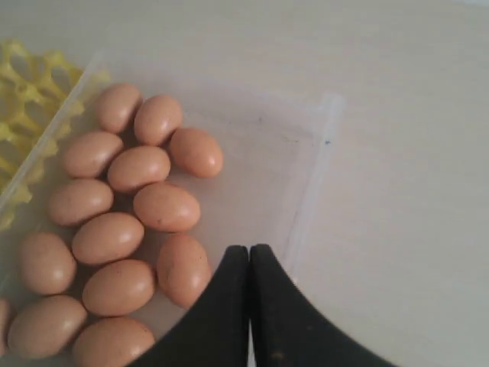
**In the real world, how long is one of the eggs? Roughly is fine.**
6 cm

**How far does the eggs lie from the point of view of this shot? Roughly is fine.**
33 cm

